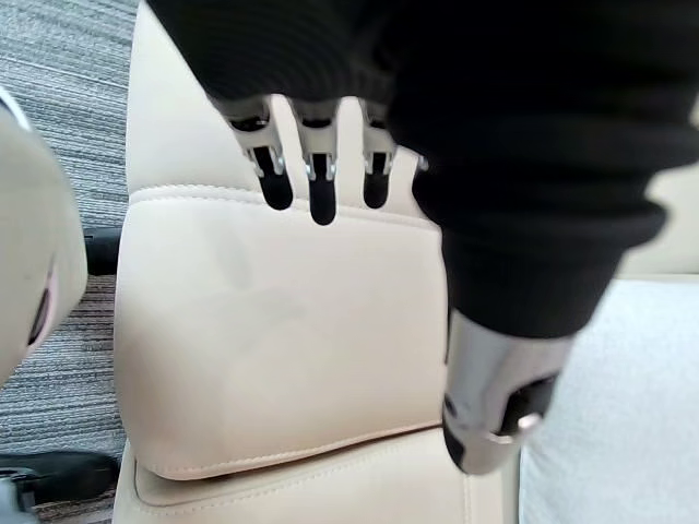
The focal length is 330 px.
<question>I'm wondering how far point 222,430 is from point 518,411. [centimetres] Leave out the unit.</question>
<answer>21.9</answer>
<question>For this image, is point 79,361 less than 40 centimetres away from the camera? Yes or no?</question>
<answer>No</answer>
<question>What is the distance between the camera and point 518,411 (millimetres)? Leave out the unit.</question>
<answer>69</answer>
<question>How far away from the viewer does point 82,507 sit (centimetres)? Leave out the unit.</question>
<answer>56.4</answer>
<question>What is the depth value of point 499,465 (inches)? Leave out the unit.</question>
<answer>3.4</answer>
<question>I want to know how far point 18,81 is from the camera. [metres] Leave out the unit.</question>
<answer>0.576</answer>
